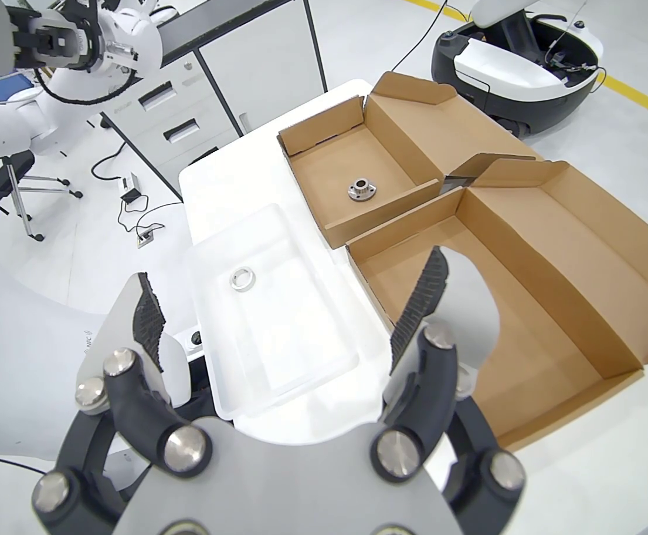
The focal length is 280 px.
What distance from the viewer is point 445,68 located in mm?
1411

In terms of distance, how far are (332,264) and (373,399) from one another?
23.1 centimetres

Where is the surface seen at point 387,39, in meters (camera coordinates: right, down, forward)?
(0.515, -1.838, 2.191)

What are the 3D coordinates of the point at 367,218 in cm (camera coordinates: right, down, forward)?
(7.2, -8.5, 49.2)

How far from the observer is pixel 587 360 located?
0.374m

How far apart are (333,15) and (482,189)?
3.218 metres

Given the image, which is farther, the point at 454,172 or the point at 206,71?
the point at 206,71

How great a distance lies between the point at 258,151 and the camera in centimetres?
72.8

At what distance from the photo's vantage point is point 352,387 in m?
0.421

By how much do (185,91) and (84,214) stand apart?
1.910 m

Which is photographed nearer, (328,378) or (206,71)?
(328,378)

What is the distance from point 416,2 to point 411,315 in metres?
3.373

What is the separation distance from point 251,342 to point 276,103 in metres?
0.921

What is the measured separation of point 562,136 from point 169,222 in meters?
2.289

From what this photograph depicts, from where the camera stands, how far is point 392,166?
603mm

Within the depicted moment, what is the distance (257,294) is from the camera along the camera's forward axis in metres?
0.524

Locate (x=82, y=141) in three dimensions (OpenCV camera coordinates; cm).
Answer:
(-261.1, -135.9, 268.6)

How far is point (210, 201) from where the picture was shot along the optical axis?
2.233ft

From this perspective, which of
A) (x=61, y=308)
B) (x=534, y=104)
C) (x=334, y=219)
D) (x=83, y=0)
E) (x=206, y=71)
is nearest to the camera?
(x=83, y=0)

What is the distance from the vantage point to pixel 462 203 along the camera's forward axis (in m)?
0.487

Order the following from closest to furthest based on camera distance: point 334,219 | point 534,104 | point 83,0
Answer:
point 83,0 < point 334,219 < point 534,104

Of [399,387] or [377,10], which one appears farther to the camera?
[377,10]

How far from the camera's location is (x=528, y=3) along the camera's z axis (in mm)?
1102
